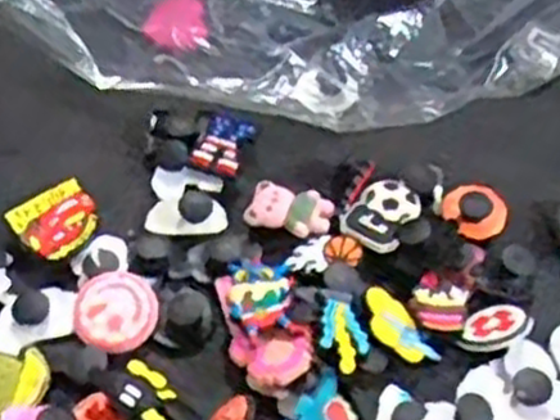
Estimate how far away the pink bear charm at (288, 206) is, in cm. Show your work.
Endpoints: (248, 204), (330, 225)
Real span ≈ 2.9 cm
Span in pixels = √((330 − 248)² + (225 − 204)²) = 85 px
Focal length ≈ 930 px
Depth = focal length × real span ÷ span in pixels = 930 × 2.9 ÷ 85 = 31.7 cm
